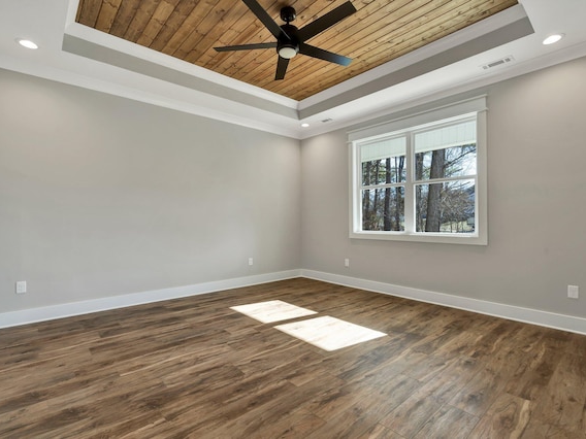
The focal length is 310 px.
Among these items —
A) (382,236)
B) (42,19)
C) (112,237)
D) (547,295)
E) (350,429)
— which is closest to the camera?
(350,429)

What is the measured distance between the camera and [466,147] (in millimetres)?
3885

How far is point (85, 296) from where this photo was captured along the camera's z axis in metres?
3.67

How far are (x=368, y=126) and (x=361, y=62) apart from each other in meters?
1.18

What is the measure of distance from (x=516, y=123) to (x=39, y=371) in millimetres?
5043

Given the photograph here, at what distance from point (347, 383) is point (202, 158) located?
375 cm

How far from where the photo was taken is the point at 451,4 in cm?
276

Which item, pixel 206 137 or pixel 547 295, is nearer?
pixel 547 295

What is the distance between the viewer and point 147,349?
267 cm

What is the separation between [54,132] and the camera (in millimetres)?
3484

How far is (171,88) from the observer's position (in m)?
3.92

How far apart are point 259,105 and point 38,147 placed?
2.83m

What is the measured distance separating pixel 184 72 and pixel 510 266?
14.9 ft

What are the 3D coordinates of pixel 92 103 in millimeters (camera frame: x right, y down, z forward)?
(-2436, -1409, 3714)

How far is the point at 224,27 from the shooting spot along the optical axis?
3.08 m

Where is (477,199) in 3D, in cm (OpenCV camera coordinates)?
(224, -24, 370)

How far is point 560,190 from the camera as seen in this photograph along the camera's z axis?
3112 millimetres

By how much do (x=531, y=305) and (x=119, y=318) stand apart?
4.55m

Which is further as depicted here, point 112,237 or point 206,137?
point 206,137

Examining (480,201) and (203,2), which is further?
(480,201)

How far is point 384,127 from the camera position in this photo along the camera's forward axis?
4.64 meters

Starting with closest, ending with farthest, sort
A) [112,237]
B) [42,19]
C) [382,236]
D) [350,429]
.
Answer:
[350,429] → [42,19] → [112,237] → [382,236]

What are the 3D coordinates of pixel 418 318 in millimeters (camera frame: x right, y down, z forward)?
(1417, 1125, 3442)
